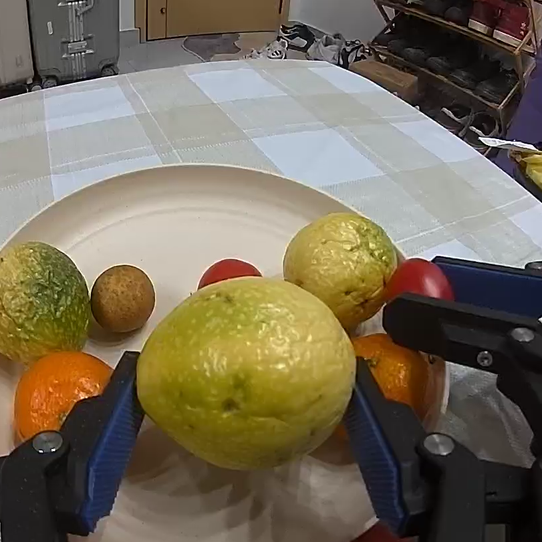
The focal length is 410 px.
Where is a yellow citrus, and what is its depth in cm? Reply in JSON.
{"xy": [341, 268], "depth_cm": 18.5}
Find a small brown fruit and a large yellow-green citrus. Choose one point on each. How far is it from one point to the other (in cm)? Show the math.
Small brown fruit: pixel (122, 299), depth ≈ 18.8 cm
Large yellow-green citrus: pixel (246, 332), depth ≈ 9.3 cm
Gap in the image plane ≈ 5.8 cm
Depth gap = 18.8 - 9.3 = 9.5 cm
Total distance = √(gap in the image plane² + depth gap²) = √(5.8² + 9.5²) = 11.1 cm
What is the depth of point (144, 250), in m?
0.244
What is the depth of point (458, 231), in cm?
30.4
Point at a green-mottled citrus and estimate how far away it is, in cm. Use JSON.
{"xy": [32, 302], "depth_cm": 15.5}
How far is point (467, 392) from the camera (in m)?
0.198
